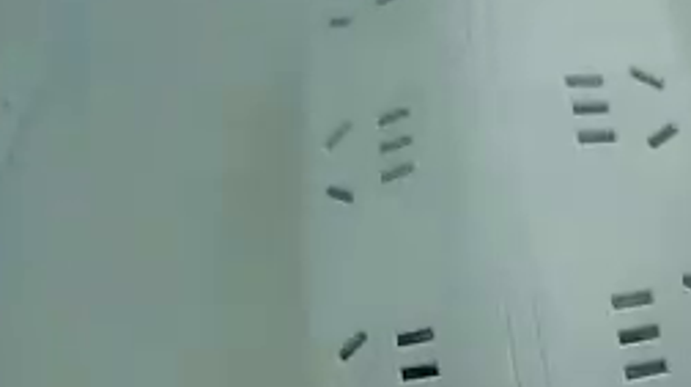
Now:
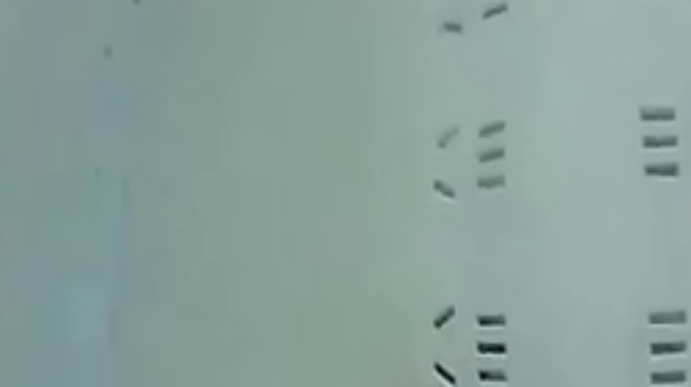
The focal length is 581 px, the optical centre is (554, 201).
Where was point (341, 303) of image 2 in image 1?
[245, 272]
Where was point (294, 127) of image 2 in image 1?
[270, 59]
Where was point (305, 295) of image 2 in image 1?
[209, 246]
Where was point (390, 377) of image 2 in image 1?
[270, 376]
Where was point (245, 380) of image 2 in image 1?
[111, 310]
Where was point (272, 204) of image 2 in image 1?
[213, 132]
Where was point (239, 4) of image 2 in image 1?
out of view
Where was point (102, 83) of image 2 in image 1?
out of view
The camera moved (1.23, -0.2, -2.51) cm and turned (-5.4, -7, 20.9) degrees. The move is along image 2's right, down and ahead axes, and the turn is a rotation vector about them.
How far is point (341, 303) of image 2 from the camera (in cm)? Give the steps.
Same point in image 1: (245, 272)
Lens distortion: too large to triangulate
Depth by eye: about 17.3 cm
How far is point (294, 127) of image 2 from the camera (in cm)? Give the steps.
Same point in image 1: (270, 59)
Lens distortion: too large to triangulate
Depth by eye: about 19.0 cm
